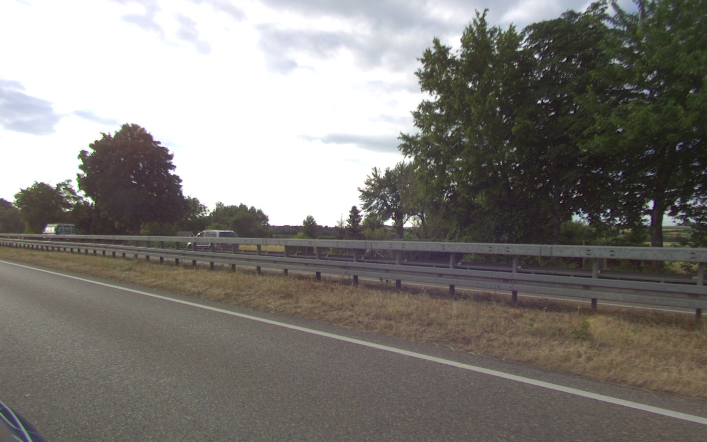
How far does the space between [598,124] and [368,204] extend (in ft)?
194

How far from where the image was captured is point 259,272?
12965 mm

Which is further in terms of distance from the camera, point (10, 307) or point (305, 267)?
point (305, 267)

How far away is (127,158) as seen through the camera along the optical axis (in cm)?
4608

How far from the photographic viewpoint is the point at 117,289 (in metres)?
10.3

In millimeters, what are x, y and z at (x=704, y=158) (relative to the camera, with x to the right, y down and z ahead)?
(11667, -1999, 13862)

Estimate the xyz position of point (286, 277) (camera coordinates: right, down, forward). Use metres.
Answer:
(-1.91, 1.57, 12.10)

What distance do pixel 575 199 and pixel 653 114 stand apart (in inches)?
259

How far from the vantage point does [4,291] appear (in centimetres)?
1041

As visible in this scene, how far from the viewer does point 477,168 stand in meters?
18.9

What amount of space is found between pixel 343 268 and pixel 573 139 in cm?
1208

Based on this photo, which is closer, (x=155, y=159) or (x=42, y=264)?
(x=42, y=264)

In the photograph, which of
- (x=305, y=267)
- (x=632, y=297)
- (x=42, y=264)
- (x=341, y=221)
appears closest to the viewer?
(x=632, y=297)

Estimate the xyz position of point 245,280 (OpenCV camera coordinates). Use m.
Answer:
(-2.81, 1.51, 11.02)

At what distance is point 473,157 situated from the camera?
22.0m

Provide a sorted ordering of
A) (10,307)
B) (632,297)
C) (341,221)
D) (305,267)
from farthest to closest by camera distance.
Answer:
(341,221) → (305,267) → (10,307) → (632,297)

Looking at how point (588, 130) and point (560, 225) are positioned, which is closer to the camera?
point (588, 130)

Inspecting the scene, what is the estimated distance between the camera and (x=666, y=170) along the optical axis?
50.4 ft

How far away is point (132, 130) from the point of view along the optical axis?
48.6 m

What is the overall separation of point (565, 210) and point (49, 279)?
63.4 ft

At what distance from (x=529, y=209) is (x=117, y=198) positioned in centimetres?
4216

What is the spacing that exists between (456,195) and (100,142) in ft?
148

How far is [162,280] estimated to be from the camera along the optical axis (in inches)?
448
